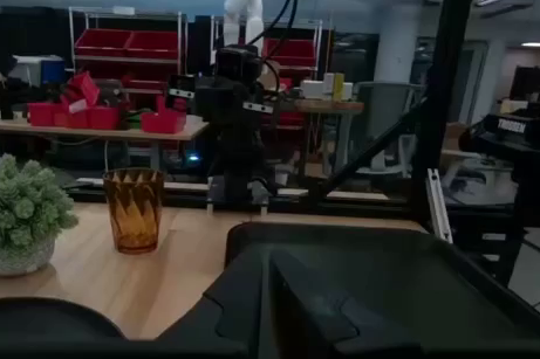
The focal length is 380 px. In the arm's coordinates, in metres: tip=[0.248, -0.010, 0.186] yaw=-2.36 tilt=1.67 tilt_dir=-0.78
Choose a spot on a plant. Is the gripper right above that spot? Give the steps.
Plant: at (7, 211)
Where the gripper would land: below the image
Offset right in the image ~ -0.264 m
Offset up in the image ~ 0.306 m
Image right, in the arm's axes = (cos(yaw), sin(yaw)) = (cos(-2.36), sin(-2.36)) = (-0.710, -0.704)
Image up, in the arm's axes = (-sin(yaw), cos(yaw)) = (0.704, -0.710)
Move = offset right * image right + offset up * image up = -0.264 * (-0.710, -0.704) + 0.306 * (0.704, -0.710) = (0.403, -0.031) m
New position = tip + move = (0.248, -0.010) + (0.403, -0.031) = (0.651, -0.041) m
Length of the move = sqrt(0.403**2 + (-0.031)**2) = 0.404 m
Lined up (within 0.02 m)? 0.404 >= 0.02, so no
